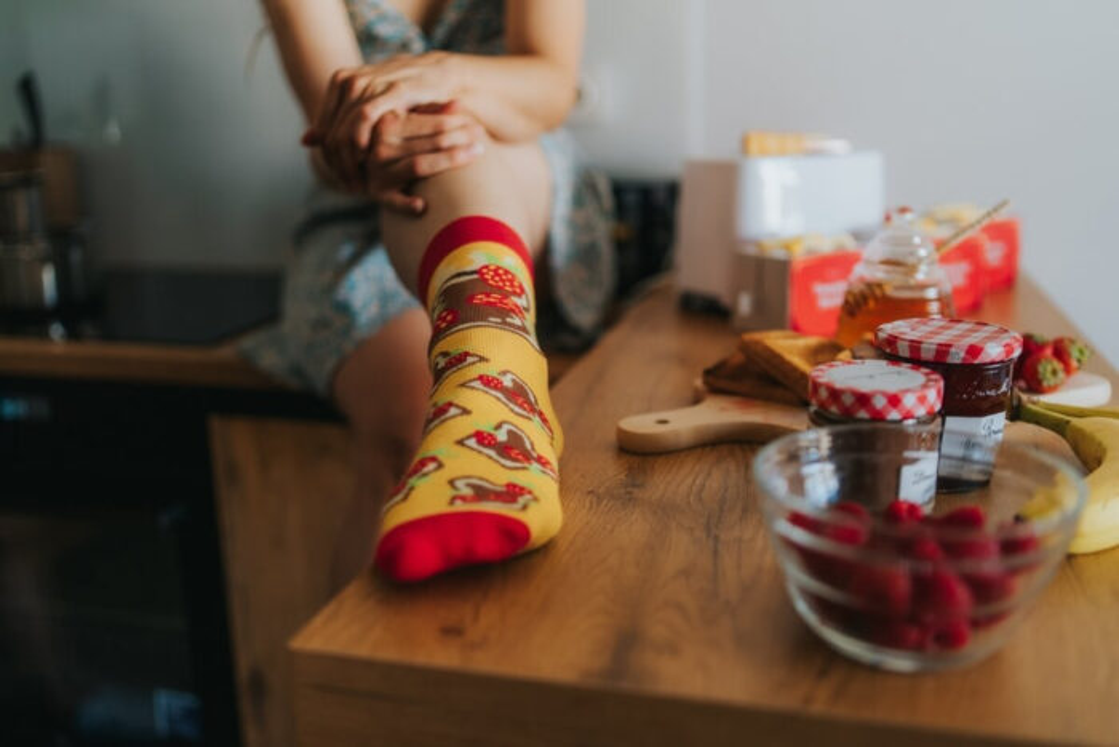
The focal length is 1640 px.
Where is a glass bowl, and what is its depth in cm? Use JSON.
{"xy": [913, 549], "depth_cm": 79.3}
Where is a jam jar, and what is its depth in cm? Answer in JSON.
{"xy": [964, 387], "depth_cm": 96.8}
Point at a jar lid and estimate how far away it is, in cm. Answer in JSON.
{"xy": [948, 341], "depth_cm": 97.7}
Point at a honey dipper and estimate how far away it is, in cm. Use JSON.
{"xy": [948, 243], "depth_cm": 122.9}
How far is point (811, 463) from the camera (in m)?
0.901
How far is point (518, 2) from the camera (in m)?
1.514
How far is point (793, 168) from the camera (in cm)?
148.3
